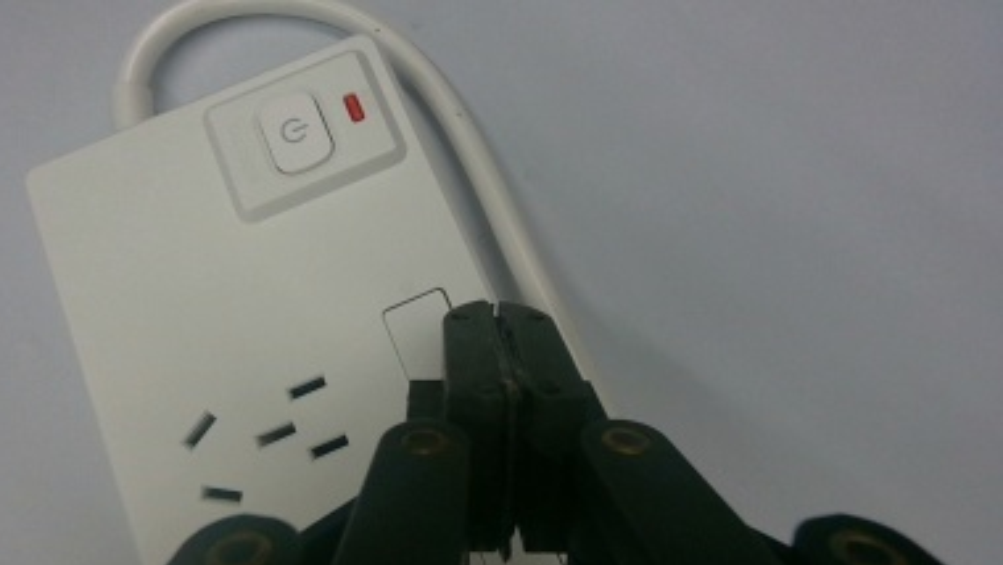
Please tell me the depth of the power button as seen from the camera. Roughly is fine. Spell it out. One hundred twenty-two millimetres.
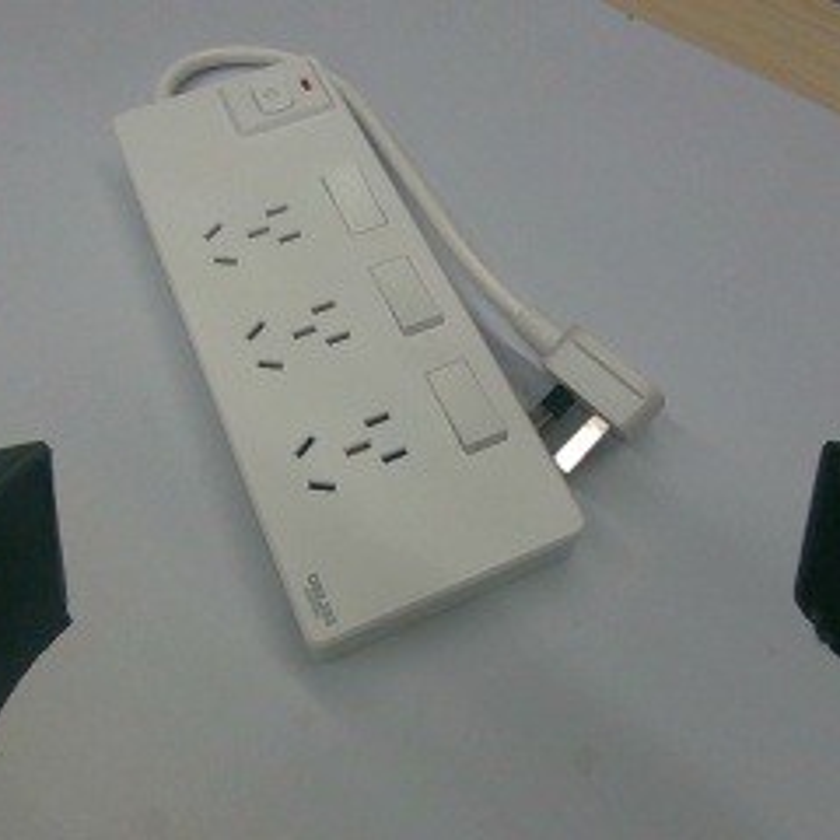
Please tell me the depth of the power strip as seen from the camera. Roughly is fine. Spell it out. Two hundred twenty-two millimetres.
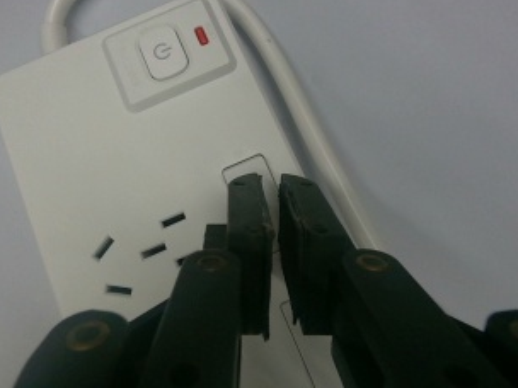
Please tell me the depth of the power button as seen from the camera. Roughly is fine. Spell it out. One hundred twenty millimetres.
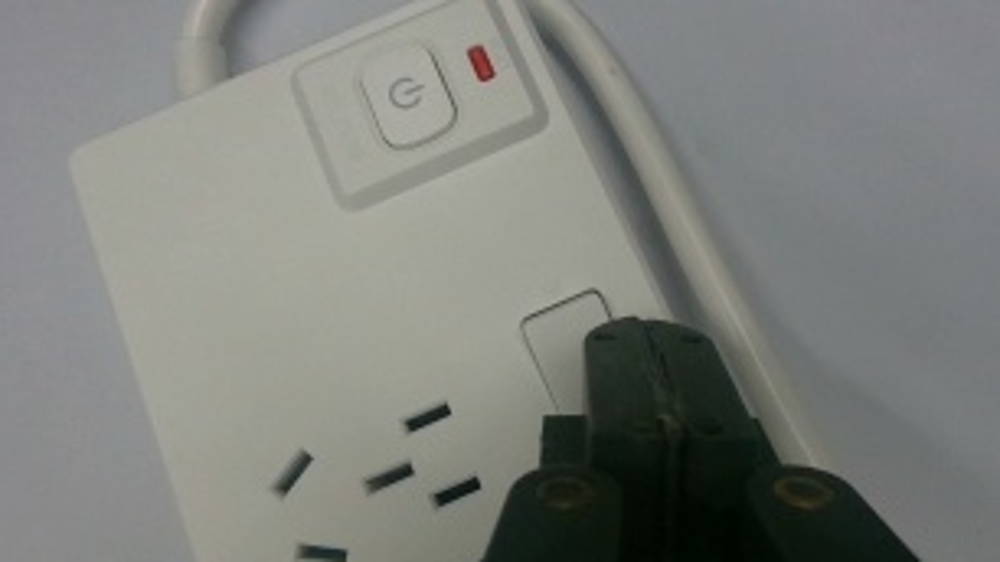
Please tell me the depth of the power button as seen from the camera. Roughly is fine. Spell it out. One hundred twenty millimetres.
